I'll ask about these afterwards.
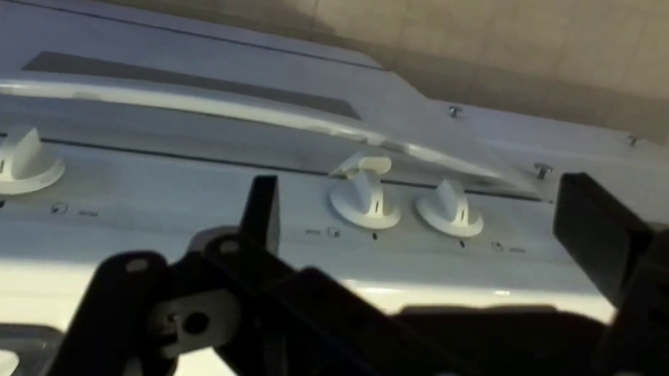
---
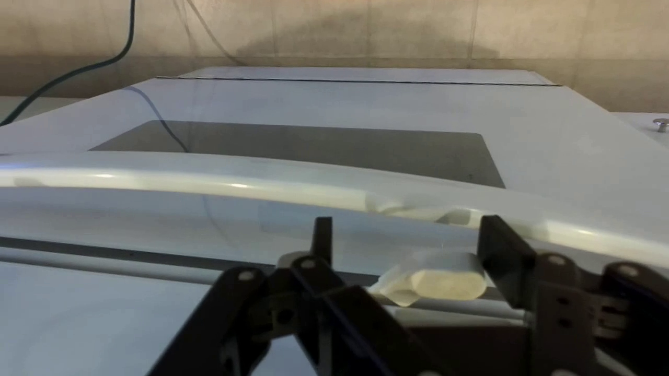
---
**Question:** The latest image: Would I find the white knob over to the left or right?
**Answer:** right

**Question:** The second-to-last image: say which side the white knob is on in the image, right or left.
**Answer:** left

